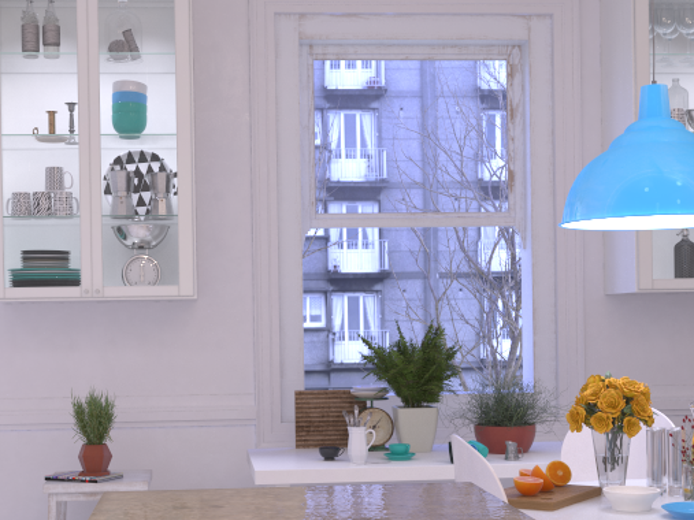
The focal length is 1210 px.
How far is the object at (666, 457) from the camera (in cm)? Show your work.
Endpoints: (664, 428), (664, 494)
True size ≈ 18.8 cm
Apparent size = 494 - 428 = 66 px
Depth = focal length × true size / apparent size = 1210 × 18.8 / 66 = 344.7 cm
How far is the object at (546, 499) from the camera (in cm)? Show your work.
Endpoints: (506, 497), (600, 494)
True size ≈ 26.1 cm
Apparent size = √((600 - 506)² + (497 - 494)²) = 94 px
Depth = focal length × true size / apparent size = 1210 × 26.1 / 94 = 336.0 cm
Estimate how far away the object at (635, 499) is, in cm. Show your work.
Endpoints: (602, 492), (661, 494)
True size ≈ 15.7 cm
Apparent size = √((661 - 602)² + (494 - 492)²) = 59 px
Depth = focal length × true size / apparent size = 1210 × 15.7 / 59 = 322.0 cm
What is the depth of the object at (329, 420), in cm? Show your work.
Endpoints: (294, 406), (366, 406)
True size ≈ 29.5 cm
Apparent size = 366 - 294 = 72 px
Depth = focal length × true size / apparent size = 1210 × 29.5 / 72 = 495.8 cm
